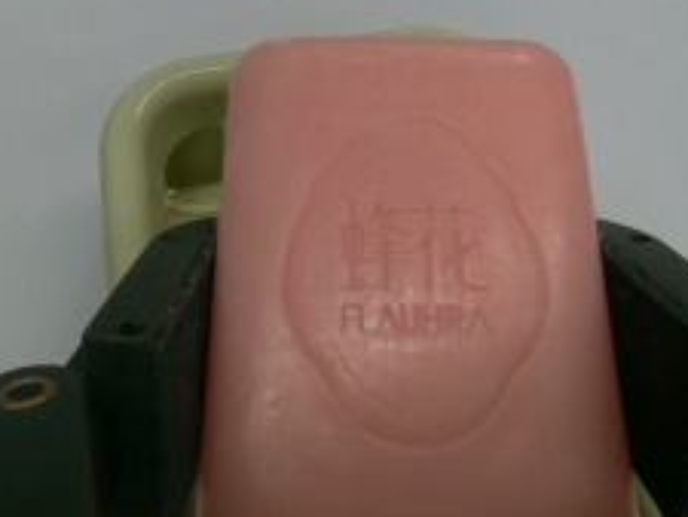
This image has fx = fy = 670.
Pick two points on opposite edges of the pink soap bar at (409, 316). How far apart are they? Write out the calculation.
Real size ≈ 4.9 cm
Edge pixels: (212, 316), (606, 316)
Size in the image = 606 - 212 = 394 px
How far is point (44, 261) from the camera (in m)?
0.151
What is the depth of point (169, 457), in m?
0.072
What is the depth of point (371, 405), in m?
0.076
